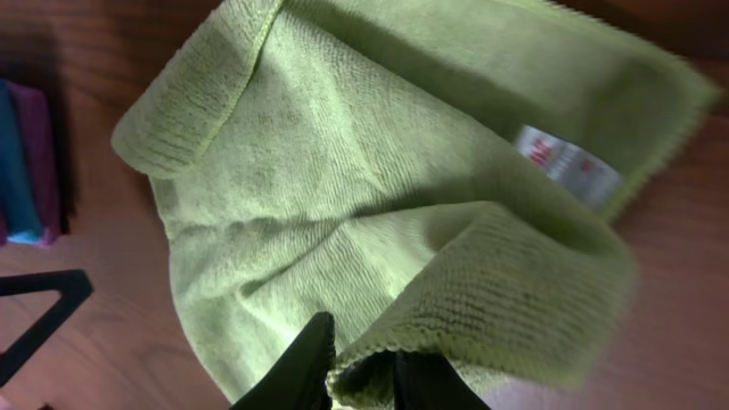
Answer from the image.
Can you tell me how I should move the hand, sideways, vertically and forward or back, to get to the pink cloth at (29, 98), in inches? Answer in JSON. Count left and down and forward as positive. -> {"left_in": 10.1, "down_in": -1.1, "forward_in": 8.5}
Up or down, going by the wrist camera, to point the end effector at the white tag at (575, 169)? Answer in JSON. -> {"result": "up"}
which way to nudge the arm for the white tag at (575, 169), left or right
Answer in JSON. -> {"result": "right"}
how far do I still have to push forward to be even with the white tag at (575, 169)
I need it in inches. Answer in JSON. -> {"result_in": 1.9}
